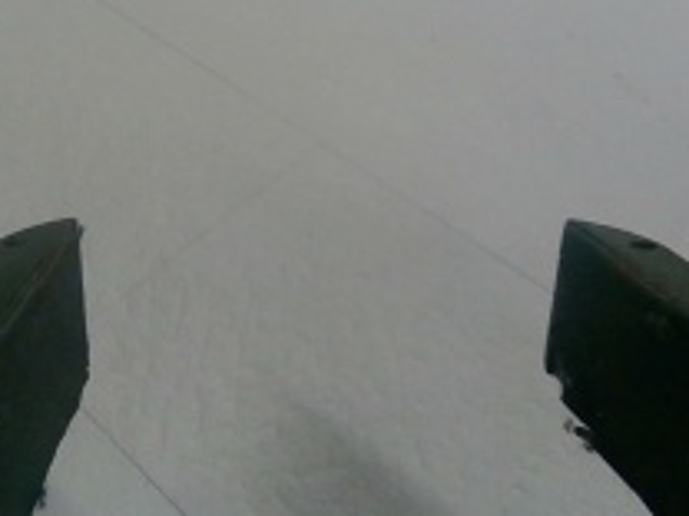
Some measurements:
the surface at [528, 325] depth (from camera): 165 mm
the surface at [31, 150] depth (from camera): 179 mm
the surface at [137, 24] depth (from camera): 216 mm
the surface at [54, 127] depth (from camera): 185 mm
the surface at [94, 269] depth (from camera): 159 mm
the surface at [468, 206] depth (from camera): 185 mm
the surface at [488, 110] observed depth: 209 mm
the surface at [528, 325] / the surface at [137, 24] distance: 145 mm
